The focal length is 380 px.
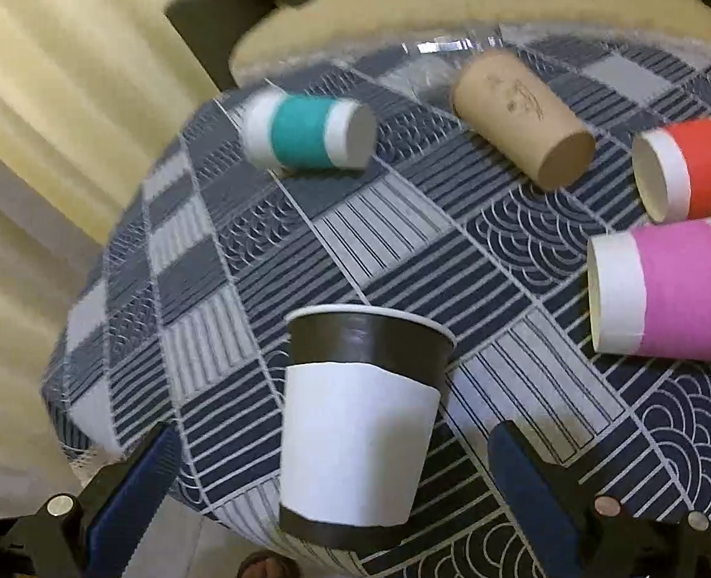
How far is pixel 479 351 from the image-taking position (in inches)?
7.46

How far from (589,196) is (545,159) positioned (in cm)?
4.8

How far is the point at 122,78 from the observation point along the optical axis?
0.78 m

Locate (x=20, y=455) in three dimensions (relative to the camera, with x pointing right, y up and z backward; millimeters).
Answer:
(-773, -365, -561)

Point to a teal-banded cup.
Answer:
(308, 133)

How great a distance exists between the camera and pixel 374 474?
0.415 ft

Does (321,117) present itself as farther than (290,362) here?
Yes

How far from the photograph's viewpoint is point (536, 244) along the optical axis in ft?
0.69

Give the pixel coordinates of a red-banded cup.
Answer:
[706,170]

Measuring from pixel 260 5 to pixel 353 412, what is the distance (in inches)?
43.04

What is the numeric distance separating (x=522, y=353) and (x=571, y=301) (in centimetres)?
4.2

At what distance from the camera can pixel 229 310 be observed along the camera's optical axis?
0.883 feet

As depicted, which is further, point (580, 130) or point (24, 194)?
point (24, 194)

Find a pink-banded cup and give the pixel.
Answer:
(685, 289)

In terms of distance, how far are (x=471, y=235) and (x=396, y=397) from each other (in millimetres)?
131

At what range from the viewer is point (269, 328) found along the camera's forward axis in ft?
0.81

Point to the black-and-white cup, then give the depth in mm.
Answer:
(358, 438), 130 mm

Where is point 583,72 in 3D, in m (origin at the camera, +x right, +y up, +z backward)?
(0.223, 0.215, -0.279)

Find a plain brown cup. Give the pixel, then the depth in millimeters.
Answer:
[520,117], 199 millimeters

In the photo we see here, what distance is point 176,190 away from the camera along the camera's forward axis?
0.41 metres

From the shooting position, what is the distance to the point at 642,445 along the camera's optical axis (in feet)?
0.42
